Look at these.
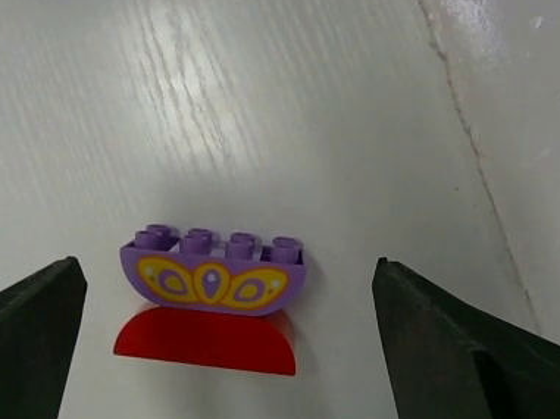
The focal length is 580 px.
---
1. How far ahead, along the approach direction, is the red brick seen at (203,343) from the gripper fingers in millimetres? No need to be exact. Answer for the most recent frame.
12 millimetres
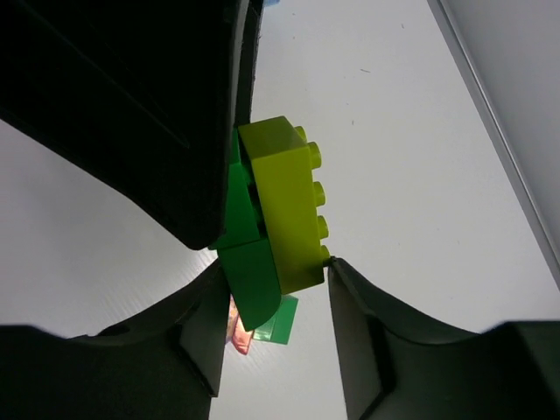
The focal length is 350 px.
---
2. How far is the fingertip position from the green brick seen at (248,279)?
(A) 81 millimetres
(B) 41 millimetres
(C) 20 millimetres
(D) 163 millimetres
C
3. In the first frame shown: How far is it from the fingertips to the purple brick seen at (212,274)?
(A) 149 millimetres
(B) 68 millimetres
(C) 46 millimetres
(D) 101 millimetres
C
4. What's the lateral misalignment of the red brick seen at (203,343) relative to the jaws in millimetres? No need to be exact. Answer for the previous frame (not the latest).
Left by 11 millimetres
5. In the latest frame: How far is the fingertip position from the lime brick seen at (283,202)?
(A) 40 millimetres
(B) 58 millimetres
A
